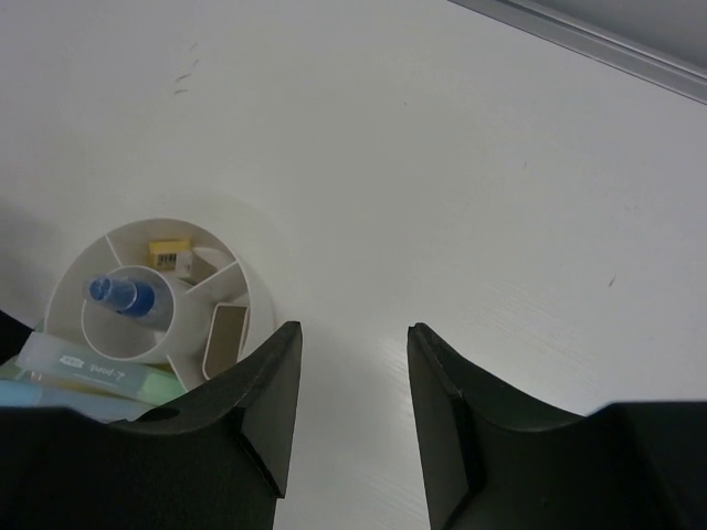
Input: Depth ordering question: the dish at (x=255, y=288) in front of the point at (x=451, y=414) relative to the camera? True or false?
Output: false
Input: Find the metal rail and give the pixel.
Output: (x=598, y=44)
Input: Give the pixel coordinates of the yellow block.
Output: (x=169, y=254)
